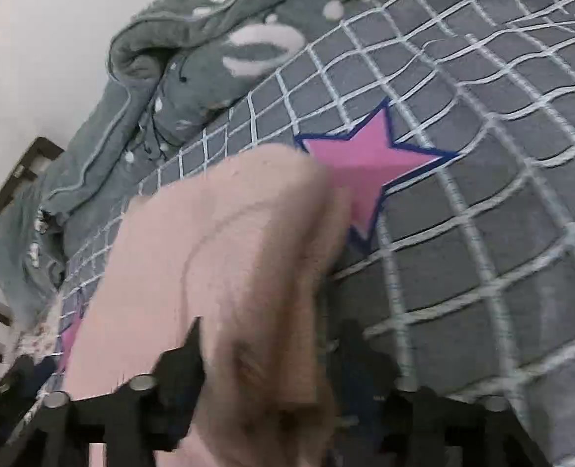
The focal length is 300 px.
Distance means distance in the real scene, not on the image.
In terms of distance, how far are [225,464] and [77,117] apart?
1.167 metres

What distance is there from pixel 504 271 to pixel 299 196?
9.8 cm

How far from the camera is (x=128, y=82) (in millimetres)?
362

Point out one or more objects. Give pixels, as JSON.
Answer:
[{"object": "garment", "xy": [221, 268]}]

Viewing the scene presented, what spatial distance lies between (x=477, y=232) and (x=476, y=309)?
0.116ft

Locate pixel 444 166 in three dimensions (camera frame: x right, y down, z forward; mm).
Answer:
(85, -37, 147)

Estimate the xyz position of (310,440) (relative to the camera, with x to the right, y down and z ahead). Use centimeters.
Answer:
(1.0, 8.0, 9.9)

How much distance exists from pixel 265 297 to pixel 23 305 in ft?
2.919

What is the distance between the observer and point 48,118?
82.4 centimetres

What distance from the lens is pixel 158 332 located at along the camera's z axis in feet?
0.428

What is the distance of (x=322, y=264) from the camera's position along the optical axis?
0.140 meters

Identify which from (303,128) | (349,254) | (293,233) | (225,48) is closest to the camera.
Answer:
(293,233)

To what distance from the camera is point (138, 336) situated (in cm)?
14.0

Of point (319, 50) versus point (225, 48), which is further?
point (225, 48)

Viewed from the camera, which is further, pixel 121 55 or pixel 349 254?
pixel 121 55

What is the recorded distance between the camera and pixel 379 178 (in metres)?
0.177

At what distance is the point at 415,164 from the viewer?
16.2cm

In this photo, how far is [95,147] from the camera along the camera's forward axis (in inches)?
17.21
